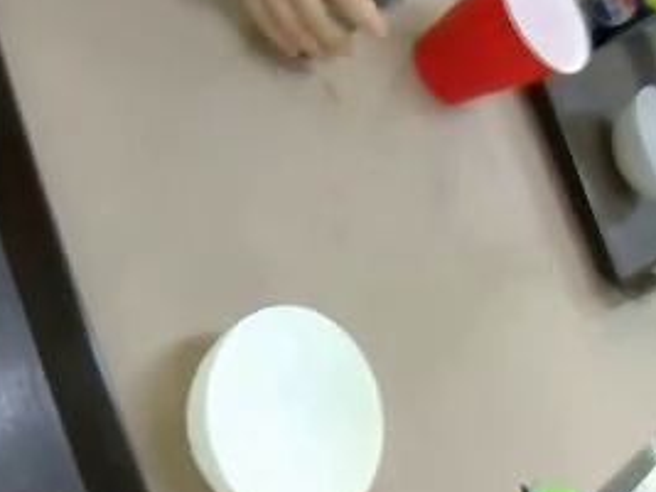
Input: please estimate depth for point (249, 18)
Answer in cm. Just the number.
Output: 56.6
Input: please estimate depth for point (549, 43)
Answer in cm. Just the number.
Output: 61.0
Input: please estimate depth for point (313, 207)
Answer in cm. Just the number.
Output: 55.6
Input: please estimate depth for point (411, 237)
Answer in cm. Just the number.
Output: 61.1
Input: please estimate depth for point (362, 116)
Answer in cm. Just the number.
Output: 61.5
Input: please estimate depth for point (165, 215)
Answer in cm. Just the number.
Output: 47.9
